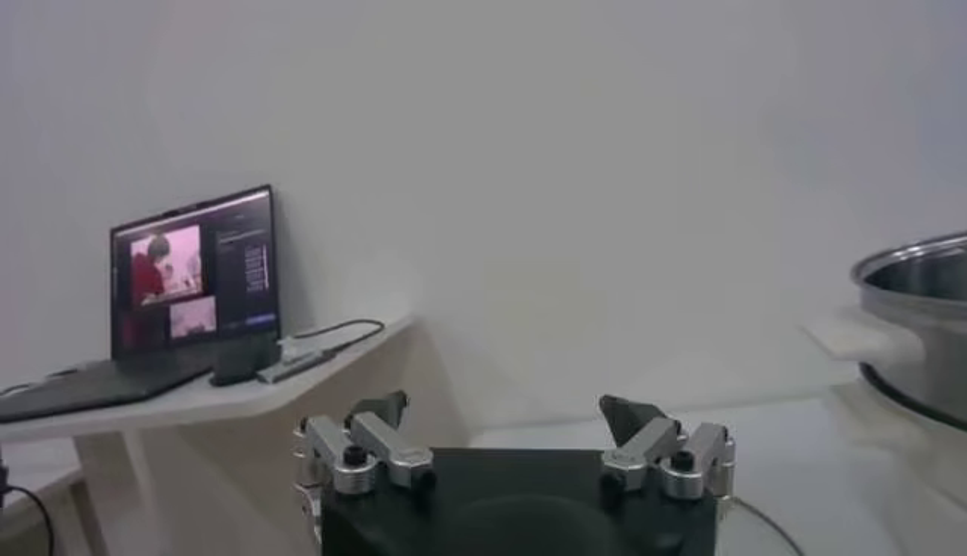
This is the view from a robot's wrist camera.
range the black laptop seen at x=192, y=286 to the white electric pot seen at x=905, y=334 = 94.2 centimeters
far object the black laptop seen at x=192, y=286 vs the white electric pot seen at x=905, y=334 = the black laptop
